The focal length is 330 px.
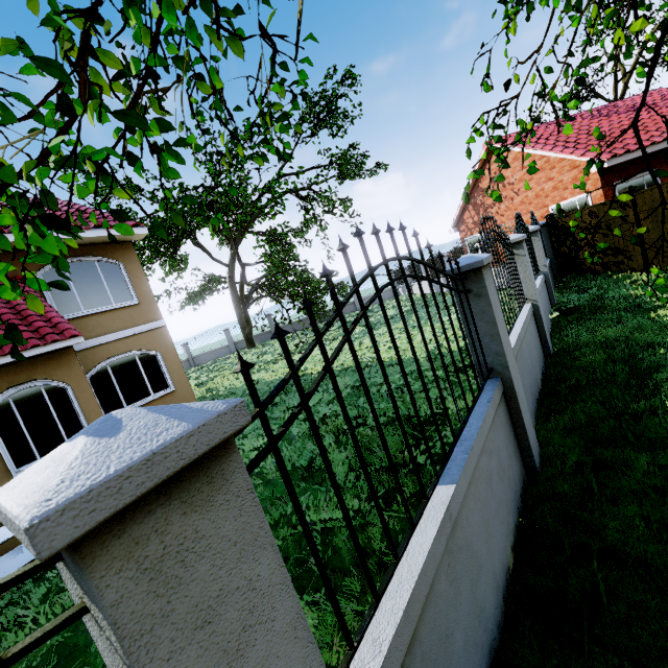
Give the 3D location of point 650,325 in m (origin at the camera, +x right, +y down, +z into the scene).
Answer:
(6.23, -0.17, 6.57)

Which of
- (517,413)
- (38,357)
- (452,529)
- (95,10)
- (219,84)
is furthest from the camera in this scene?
(38,357)

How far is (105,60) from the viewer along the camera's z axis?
1.75 meters

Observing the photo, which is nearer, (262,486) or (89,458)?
(89,458)

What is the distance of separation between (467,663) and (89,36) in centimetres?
378

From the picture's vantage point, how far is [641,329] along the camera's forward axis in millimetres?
6496

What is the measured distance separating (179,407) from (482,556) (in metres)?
2.60

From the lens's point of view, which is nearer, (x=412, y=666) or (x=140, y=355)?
(x=412, y=666)

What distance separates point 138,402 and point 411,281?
2037 centimetres

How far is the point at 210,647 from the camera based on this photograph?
0.78 metres

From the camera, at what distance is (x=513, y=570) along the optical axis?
115 inches

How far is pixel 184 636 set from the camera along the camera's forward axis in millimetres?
746

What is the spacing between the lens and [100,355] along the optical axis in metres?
9.60

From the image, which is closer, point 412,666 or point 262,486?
point 412,666

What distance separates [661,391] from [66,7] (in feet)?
21.8

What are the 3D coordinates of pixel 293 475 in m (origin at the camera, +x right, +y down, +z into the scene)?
(-0.67, 2.34, 5.54)

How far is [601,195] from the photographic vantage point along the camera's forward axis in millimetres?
12586

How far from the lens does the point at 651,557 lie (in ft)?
8.70

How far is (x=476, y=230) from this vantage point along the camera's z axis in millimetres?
20406

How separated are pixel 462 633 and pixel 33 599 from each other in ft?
17.0

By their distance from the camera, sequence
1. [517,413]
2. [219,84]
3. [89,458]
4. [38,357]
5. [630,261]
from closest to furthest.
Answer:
[89,458]
[219,84]
[517,413]
[38,357]
[630,261]

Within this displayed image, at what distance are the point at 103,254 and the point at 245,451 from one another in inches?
314

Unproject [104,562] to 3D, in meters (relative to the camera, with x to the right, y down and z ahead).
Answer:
(-0.45, 0.45, 0.66)
